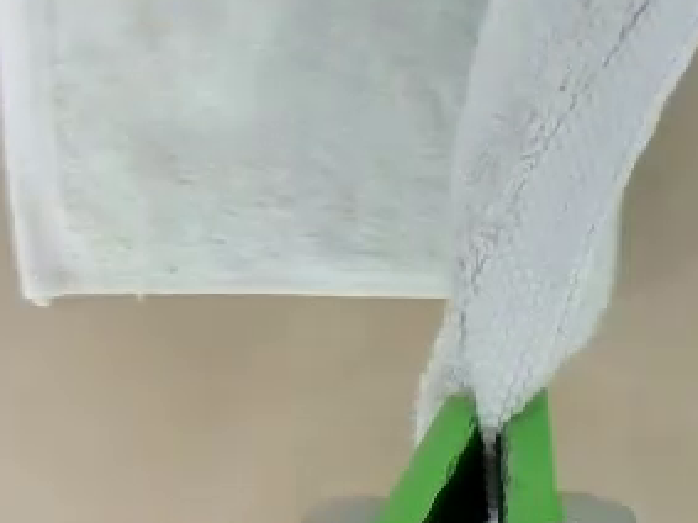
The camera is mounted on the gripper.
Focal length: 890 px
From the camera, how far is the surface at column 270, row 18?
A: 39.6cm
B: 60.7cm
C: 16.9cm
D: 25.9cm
D: 25.9cm
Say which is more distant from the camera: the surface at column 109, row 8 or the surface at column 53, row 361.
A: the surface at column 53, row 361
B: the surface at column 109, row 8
A: the surface at column 53, row 361
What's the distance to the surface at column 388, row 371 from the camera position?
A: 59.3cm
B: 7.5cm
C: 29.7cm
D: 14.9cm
C: 29.7cm
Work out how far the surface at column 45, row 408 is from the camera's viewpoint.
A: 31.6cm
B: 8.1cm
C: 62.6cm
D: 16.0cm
A: 31.6cm
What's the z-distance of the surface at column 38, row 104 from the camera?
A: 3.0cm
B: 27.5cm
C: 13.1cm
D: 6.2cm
B: 27.5cm
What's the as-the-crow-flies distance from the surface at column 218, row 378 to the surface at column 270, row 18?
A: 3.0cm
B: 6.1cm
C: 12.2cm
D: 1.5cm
C: 12.2cm
